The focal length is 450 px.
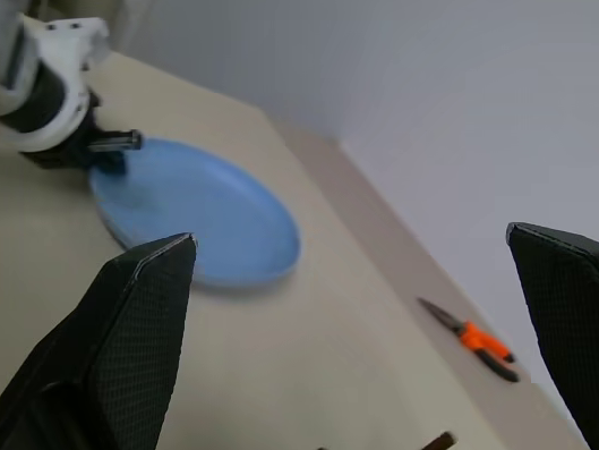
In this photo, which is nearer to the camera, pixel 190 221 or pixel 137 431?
pixel 137 431

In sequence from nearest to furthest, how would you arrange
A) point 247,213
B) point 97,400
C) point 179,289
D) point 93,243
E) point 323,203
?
point 97,400, point 179,289, point 93,243, point 247,213, point 323,203

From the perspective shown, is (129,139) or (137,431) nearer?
(137,431)

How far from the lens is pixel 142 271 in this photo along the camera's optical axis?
73mm

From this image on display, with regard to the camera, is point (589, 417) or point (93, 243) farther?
point (93, 243)

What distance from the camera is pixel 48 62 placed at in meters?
0.30

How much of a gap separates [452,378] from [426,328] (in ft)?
0.24

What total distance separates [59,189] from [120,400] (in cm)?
33.0

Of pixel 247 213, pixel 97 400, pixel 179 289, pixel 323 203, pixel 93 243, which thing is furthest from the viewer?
pixel 323 203

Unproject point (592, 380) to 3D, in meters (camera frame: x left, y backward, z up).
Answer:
(-0.047, -0.071, -0.025)

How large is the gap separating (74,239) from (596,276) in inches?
12.80

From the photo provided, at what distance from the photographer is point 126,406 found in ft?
0.22

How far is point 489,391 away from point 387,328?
14.8 centimetres

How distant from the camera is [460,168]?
731 millimetres

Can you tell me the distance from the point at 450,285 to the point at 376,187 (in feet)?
0.75

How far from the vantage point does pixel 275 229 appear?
1.572 ft

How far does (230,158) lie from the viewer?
59.7 centimetres

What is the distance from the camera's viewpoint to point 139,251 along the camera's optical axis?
3.26 inches

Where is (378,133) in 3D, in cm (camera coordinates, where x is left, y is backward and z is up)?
(-14.8, -83.1, 17.1)

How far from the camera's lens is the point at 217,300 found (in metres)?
0.36

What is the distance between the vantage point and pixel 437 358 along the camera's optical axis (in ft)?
1.66

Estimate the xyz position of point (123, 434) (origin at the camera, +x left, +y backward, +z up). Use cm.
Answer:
(2.6, -6.6, -3.1)

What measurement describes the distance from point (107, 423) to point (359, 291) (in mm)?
469
